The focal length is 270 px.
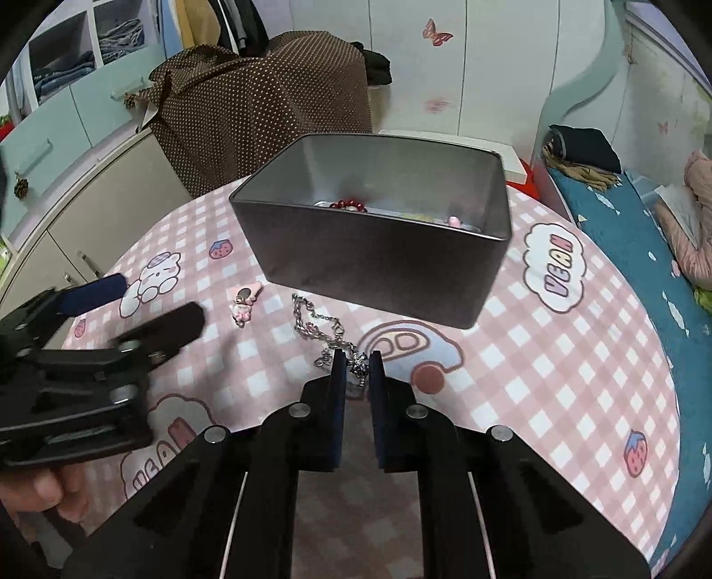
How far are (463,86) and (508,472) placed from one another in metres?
1.301

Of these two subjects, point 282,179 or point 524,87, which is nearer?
point 282,179

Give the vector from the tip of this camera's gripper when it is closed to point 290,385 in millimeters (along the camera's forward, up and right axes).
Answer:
(9, -15, -36)

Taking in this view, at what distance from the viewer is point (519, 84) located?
759 mm

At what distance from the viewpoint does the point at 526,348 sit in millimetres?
136

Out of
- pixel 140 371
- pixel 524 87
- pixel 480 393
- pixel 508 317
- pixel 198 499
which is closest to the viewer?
pixel 198 499

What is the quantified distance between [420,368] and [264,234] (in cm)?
11.1

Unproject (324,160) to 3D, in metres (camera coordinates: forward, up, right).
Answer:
(0.198, 0.101, -0.025)

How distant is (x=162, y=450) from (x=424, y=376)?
16.1 centimetres

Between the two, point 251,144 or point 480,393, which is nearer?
point 480,393

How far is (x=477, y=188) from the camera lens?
0.171 metres

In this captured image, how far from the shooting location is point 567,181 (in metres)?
0.734

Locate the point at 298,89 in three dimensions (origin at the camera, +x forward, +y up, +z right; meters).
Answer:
(0.506, 0.466, -0.132)

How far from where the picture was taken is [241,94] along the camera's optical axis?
460 millimetres

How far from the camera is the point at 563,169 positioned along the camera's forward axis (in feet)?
2.477

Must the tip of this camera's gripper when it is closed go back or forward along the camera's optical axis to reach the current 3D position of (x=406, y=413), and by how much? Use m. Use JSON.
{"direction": "back", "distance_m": 0.053}

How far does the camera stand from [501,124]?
0.943 metres

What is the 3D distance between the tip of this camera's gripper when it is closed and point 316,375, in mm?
27

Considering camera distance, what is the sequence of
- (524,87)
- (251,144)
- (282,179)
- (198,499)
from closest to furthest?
(198,499) < (282,179) < (251,144) < (524,87)

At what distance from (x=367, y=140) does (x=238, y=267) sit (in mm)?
134

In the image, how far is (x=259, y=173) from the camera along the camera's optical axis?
0.152m

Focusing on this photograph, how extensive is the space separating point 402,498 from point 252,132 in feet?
2.271

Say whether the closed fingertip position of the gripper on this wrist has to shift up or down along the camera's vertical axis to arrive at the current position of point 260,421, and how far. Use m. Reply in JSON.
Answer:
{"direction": "down", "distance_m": 0.032}

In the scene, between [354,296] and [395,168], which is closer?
[354,296]

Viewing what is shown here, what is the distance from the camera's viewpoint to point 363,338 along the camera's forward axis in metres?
0.152

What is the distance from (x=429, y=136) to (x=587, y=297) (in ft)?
3.746

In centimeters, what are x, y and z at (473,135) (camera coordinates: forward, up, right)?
(104.0, 71.0, 54.4)
